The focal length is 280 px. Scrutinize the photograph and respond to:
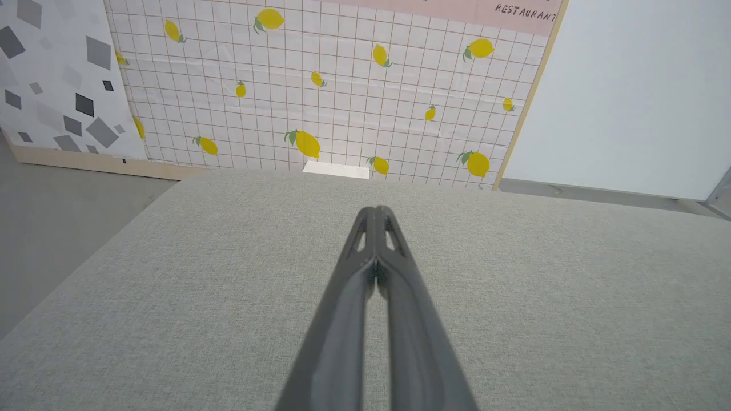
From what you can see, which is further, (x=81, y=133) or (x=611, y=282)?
(x=81, y=133)

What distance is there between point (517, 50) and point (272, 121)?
77.2 centimetres

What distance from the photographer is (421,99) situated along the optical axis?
2.868ft

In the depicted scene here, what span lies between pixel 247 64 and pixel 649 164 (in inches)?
63.68

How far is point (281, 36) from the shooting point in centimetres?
79.0

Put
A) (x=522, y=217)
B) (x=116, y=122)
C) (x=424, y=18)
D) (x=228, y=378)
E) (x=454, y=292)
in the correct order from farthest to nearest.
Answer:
(x=116, y=122) → (x=424, y=18) → (x=522, y=217) → (x=454, y=292) → (x=228, y=378)

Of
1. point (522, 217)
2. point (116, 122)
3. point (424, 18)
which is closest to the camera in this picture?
point (522, 217)

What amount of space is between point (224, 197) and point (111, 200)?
873 millimetres

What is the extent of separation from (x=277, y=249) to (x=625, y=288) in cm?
38.4

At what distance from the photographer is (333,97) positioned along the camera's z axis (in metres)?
0.88

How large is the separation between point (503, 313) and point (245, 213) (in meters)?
0.31

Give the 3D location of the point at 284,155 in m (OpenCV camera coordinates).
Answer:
(-0.280, -0.142, 0.987)

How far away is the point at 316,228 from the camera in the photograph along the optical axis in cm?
34.4

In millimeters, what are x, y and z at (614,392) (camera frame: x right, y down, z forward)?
(195, 153, 205)

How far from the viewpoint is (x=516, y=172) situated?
3.902ft

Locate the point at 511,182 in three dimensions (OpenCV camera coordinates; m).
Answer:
(0.640, -0.058, 1.214)

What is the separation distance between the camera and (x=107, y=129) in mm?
947

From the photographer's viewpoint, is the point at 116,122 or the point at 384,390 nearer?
the point at 384,390

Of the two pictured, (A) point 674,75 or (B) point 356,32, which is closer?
(B) point 356,32

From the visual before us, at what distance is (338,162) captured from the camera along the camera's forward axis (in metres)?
0.99

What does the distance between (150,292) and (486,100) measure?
0.93 meters

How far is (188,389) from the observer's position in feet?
0.60

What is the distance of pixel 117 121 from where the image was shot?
932 mm
